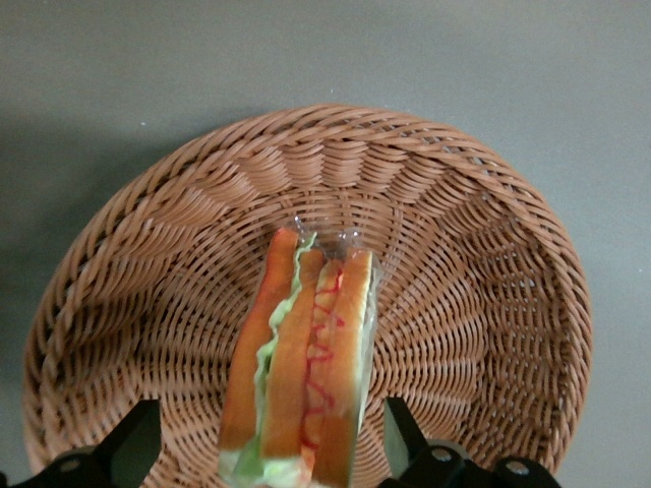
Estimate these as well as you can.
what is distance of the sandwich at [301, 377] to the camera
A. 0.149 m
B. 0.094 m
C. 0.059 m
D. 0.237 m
A.
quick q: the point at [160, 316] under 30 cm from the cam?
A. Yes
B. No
A.
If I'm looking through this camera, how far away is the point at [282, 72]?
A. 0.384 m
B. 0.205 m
B.
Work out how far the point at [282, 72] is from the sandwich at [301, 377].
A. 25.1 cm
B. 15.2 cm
B.
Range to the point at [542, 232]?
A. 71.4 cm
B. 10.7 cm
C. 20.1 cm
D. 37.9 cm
C.
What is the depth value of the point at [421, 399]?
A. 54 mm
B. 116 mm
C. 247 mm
C.
